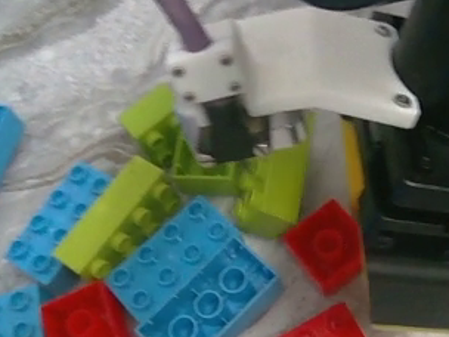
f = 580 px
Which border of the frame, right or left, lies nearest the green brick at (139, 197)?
Left

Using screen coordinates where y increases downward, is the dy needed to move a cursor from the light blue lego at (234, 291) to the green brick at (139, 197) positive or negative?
Negative

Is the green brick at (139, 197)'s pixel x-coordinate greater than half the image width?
No

